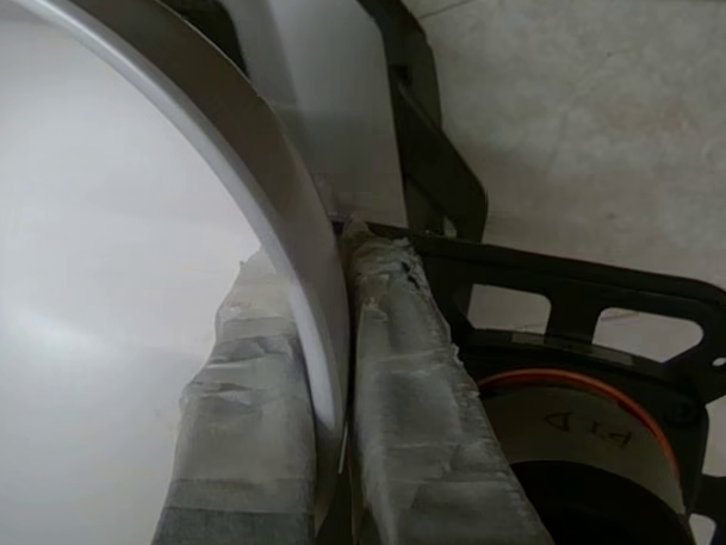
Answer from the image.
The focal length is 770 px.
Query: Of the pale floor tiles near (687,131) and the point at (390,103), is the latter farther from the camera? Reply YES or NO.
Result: NO.
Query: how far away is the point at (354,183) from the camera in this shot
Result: ~20.3in.
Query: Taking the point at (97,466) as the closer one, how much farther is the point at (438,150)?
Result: ~14.6in.
